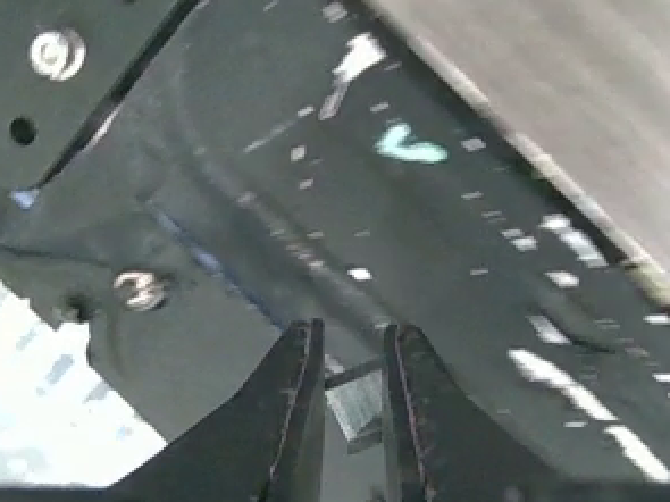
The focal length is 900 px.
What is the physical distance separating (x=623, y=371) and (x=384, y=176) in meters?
0.065

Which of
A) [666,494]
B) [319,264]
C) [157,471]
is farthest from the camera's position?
[319,264]

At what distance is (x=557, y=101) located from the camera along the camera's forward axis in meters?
0.176

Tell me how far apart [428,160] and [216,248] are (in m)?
0.051

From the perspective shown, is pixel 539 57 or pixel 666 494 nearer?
pixel 666 494

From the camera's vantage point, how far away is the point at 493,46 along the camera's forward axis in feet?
0.579

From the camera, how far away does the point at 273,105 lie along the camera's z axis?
0.189 meters

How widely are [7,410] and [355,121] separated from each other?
113 millimetres

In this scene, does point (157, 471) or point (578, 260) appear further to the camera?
point (578, 260)

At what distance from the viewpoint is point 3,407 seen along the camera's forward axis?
221mm

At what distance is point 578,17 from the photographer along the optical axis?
17.1cm

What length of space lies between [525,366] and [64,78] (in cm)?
11.6

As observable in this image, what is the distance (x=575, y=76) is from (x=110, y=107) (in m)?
0.099

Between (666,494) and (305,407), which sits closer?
(666,494)

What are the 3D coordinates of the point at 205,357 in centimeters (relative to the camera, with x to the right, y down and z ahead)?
(-2.9, 2.4, 20.4)

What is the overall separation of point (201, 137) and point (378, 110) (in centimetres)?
3.9

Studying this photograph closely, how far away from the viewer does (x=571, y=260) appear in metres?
0.183

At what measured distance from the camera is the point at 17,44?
19.2cm

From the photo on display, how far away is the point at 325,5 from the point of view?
7.16 inches

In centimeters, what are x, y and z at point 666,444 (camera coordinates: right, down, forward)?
(7.0, 4.1, 18.7)

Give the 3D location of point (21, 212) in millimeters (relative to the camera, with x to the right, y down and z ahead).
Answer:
(-71, -9, 206)

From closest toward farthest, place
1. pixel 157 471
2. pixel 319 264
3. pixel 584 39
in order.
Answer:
pixel 157 471 < pixel 584 39 < pixel 319 264

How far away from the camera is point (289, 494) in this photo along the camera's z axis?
8.0 centimetres
